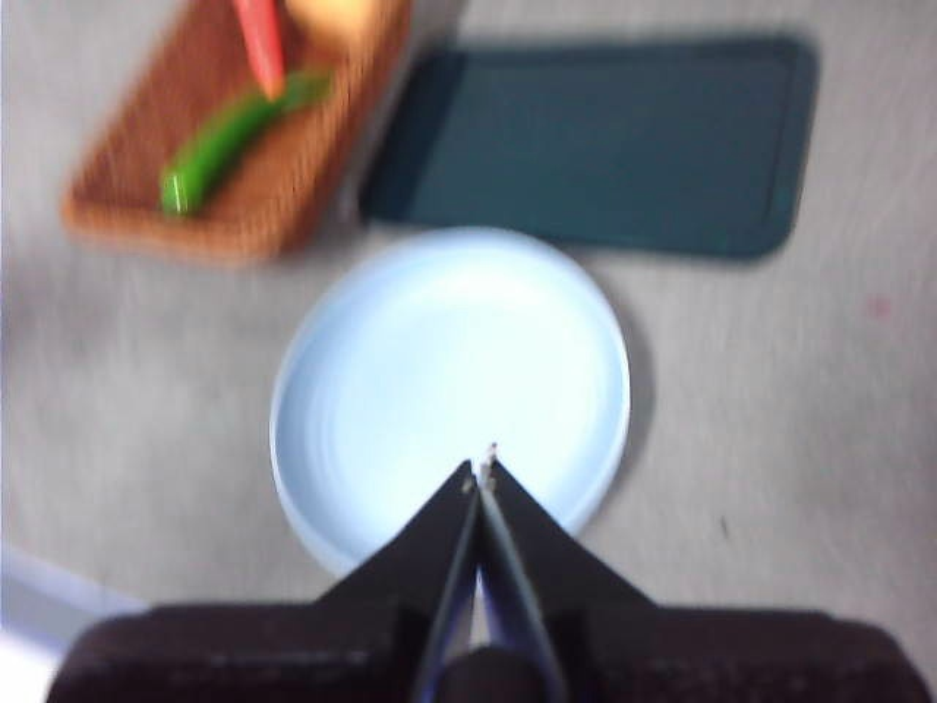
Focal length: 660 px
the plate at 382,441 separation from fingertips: 25.9 centimetres.
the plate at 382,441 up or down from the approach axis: Down.
